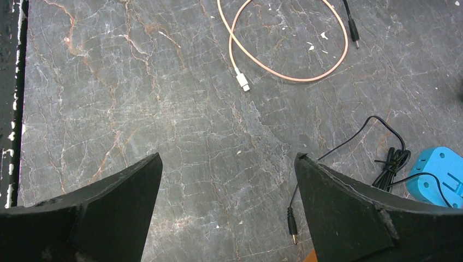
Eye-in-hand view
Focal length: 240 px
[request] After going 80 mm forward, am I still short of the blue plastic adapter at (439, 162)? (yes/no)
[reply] no
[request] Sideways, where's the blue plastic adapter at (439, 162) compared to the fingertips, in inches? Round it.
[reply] right: 9
